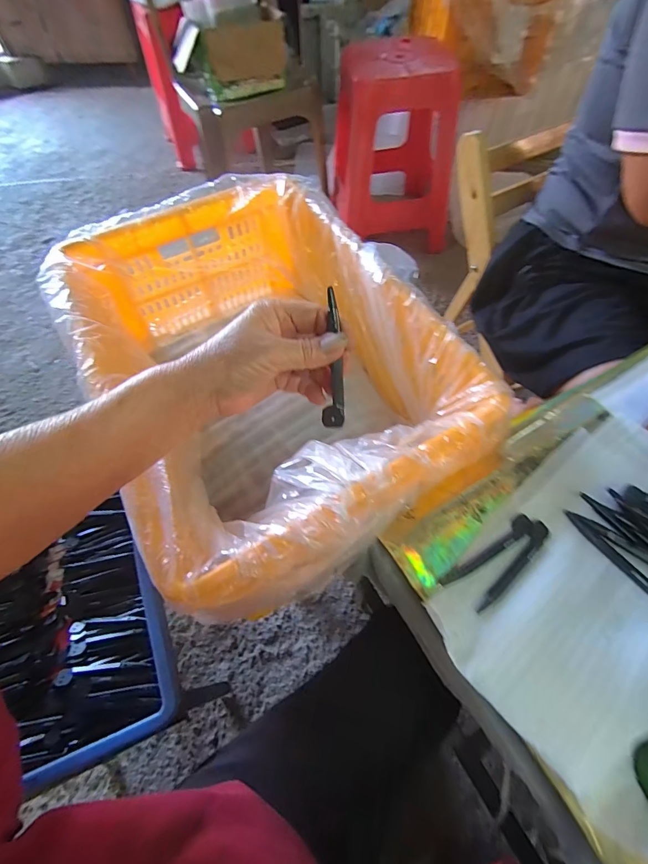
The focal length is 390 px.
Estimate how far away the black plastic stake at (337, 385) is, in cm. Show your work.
Endpoints: (332, 287), (332, 428)
Actual size ≈ 10.1 cm
Size in the image = 428 − 287 = 141 px
Distance from the camera = focal length × actual size / size in the image = 390 × 10.1 / 141 = 27.9 cm
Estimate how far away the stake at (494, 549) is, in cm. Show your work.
Endpoints: (444, 586), (528, 517)
Actual size ≈ 9.0 cm
Size in the image = √((528 − 444)² + (586 − 517)²) = 109 px
Distance from the camera = focal length × actual size / size in the image = 390 × 9.0 / 109 = 32.2 cm
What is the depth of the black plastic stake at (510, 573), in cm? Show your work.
Endpoints: (538, 520), (479, 613)
Actual size ≈ 8.8 cm
Size in the image = √((538 − 479)² + (613 − 520)²) = 110 px
Distance from the camera = focal length × actual size / size in the image = 390 × 8.8 / 110 = 31.2 cm
